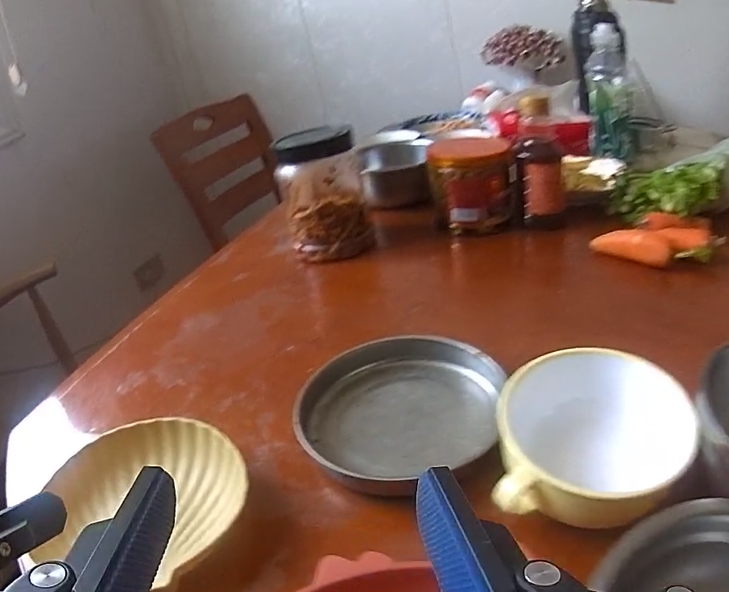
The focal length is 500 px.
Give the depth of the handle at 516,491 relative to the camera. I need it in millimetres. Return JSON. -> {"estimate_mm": 216}
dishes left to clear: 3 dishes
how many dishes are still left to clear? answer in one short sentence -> there are 3 dishes left to clear.
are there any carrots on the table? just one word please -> yes
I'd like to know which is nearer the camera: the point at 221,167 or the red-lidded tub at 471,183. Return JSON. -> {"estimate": "red-lidded tub at 471,183"}
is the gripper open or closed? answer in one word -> open
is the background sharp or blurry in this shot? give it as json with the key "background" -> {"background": "blurry"}
